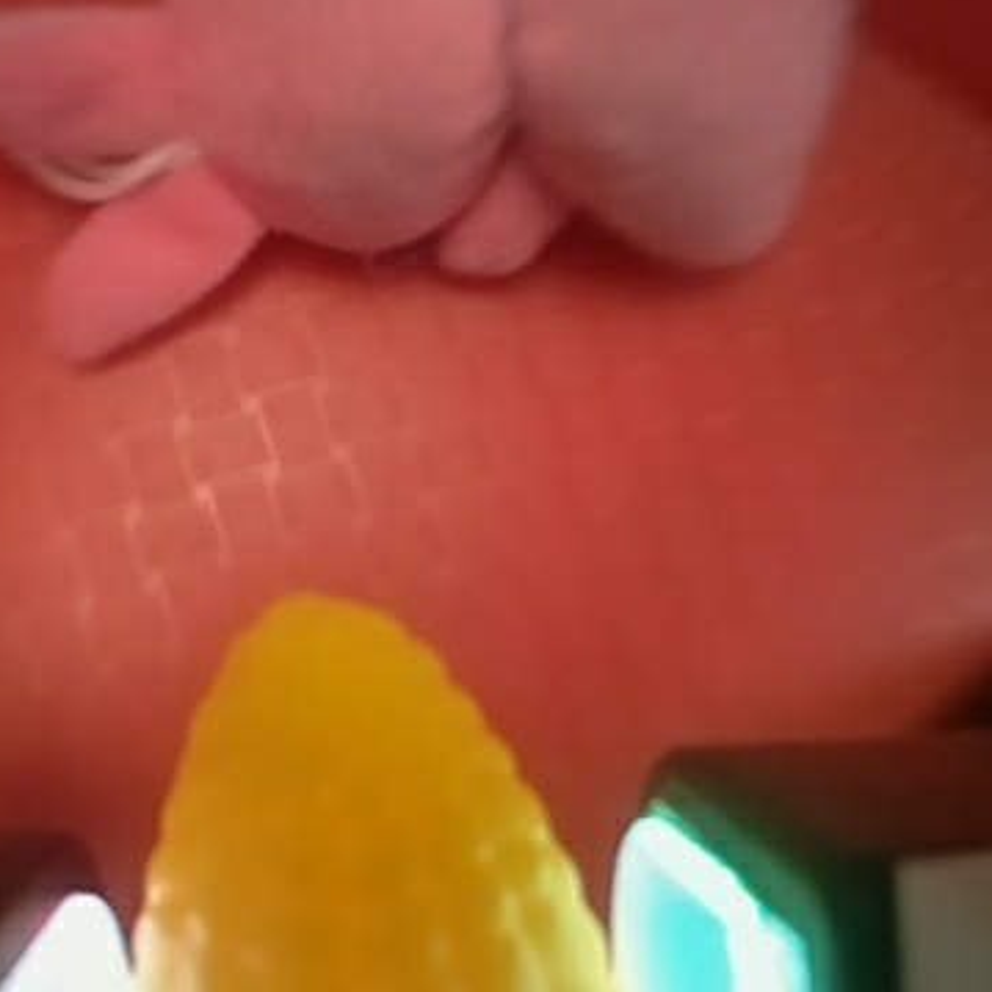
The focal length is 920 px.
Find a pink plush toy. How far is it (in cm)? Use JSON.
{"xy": [366, 70], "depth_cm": 7.4}
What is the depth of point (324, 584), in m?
0.10
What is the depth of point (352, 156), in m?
0.08
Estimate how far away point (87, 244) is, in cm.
9.3
